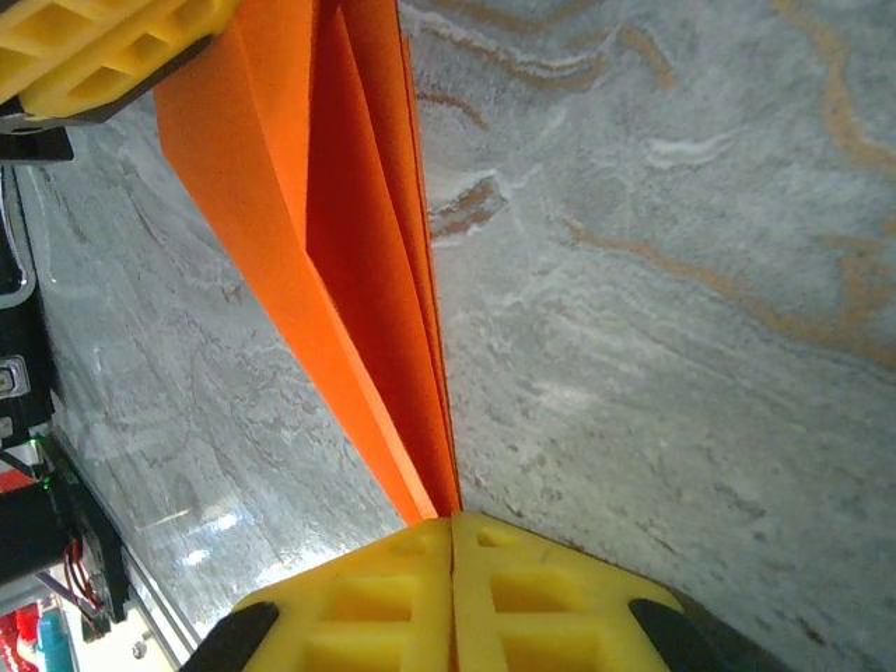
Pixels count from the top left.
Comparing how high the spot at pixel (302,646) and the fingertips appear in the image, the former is lower.
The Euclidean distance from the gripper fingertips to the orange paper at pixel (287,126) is 8.2cm.
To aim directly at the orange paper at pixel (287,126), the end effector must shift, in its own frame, up.
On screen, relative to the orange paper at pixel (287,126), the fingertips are lower.
